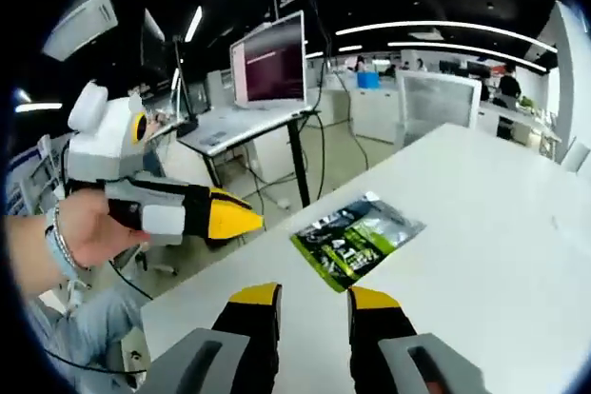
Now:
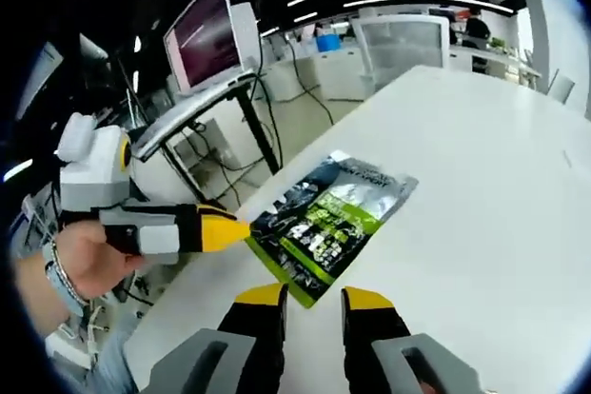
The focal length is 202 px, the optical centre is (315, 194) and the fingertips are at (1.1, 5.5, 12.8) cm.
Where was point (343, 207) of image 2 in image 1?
[370, 234]
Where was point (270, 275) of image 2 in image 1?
[312, 269]
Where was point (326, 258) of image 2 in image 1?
[355, 264]
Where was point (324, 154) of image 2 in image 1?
[360, 193]
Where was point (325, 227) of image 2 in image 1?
[357, 245]
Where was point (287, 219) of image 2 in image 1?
[327, 234]
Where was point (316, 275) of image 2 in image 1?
[346, 274]
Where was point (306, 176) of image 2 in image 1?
[346, 207]
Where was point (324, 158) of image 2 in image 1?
[360, 196]
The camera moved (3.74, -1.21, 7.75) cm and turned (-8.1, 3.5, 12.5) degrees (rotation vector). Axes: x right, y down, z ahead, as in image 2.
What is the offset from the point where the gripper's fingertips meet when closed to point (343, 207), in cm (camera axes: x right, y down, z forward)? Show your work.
Match in image 1: (370, 234)
Lens distortion: too large to triangulate
Depth by eye: about 19.1 cm
Right of the camera = (x - centre x) * depth / focal length = (343 - 315) * 19.1 / 202 = 2.6 cm
Down from the camera = (y - centre y) * depth / focal length = (207 - 194) * 19.1 / 202 = 1.2 cm
From the fingertips = (right, down, depth) - fingertips = (2.6, 1.2, 19.1) - (1.1, 5.5, 12.8) = (1.5, -4.3, 6.3) cm
Between the fingers? no
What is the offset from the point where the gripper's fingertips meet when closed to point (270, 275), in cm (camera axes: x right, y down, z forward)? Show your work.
Match in image 1: (312, 269)
Lens distortion: too large to triangulate
Depth by eye: about 16.1 cm
Right of the camera: about -3.9 cm
Down from the camera: about 7.0 cm
From the fingertips = (right, down, depth) - fingertips = (-3.9, 7.0, 16.1) - (1.1, 5.5, 12.8) = (-5.0, 1.5, 3.3) cm
Between the fingers? no
